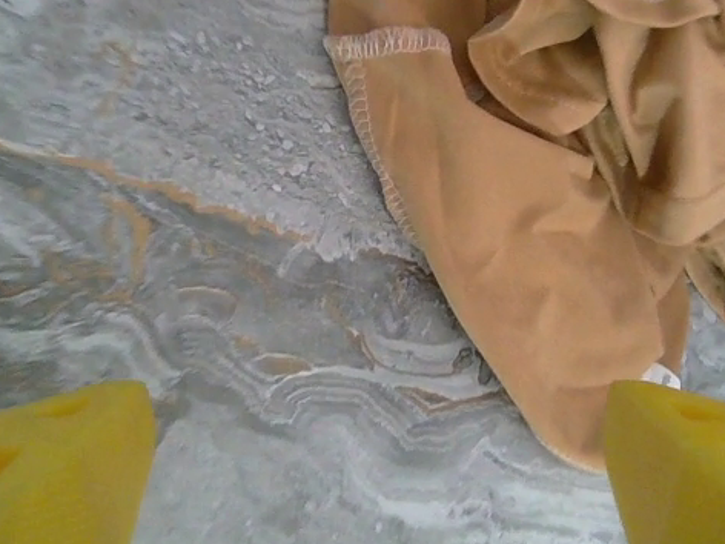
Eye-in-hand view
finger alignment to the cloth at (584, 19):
0.069 m to the right, then 0.037 m up.
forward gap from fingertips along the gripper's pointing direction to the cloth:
0.135 m.
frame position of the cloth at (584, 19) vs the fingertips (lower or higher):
Higher.
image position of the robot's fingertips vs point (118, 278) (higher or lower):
Lower.
